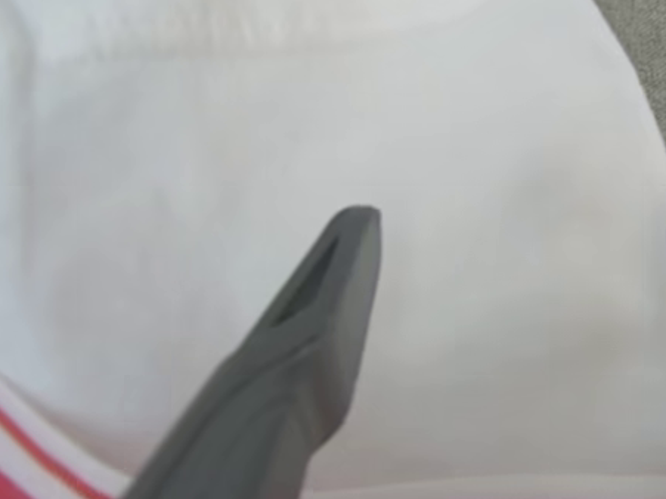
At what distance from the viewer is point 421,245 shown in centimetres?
13.8

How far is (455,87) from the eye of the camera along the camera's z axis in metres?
0.146

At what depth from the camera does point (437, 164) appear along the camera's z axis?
14.2 centimetres

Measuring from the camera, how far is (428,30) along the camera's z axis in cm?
15.2

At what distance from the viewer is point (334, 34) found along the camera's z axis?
6.09 inches
